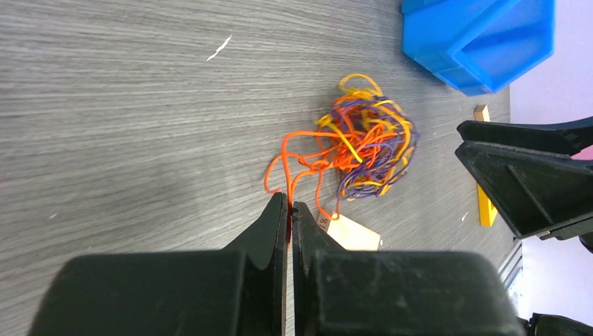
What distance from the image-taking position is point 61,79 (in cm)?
13.7

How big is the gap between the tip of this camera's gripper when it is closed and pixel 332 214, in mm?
117

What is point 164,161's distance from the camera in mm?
168

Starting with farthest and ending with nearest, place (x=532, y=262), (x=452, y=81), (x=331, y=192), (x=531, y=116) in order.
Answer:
(x=532, y=262), (x=531, y=116), (x=452, y=81), (x=331, y=192)

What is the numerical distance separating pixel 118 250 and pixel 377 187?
20.8cm

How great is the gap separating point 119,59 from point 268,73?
95mm

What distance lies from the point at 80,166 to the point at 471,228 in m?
0.53

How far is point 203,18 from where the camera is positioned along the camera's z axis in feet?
0.60

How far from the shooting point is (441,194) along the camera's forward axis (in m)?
0.41

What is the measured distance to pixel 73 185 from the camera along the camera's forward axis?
14.1cm

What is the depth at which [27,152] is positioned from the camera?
130 millimetres

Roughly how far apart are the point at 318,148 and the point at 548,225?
0.580ft

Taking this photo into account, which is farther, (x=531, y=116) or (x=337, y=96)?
(x=531, y=116)

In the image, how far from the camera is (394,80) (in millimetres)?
326

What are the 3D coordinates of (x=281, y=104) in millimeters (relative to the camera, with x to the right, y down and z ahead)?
(-11, -47, 223)

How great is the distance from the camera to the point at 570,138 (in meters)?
0.25

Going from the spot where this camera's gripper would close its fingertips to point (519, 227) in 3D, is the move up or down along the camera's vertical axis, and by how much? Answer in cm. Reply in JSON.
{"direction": "down", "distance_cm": 2.6}

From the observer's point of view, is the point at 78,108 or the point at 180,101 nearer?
the point at 78,108

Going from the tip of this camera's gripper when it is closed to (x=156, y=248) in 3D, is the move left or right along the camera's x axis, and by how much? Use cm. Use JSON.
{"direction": "left", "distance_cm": 7.4}

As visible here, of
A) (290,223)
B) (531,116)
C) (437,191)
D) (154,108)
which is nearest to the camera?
(290,223)

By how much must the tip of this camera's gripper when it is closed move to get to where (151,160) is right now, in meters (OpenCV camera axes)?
(-0.076, -0.023, 0.014)

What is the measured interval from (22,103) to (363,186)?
0.750 ft

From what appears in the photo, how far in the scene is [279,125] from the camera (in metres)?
0.22

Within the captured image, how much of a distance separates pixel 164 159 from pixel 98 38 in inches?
2.63

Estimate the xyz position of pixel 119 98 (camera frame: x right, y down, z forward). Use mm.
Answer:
(-90, -36, 153)

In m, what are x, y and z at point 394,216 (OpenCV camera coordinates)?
(0.108, 0.053, 0.332)

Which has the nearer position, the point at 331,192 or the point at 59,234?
the point at 59,234
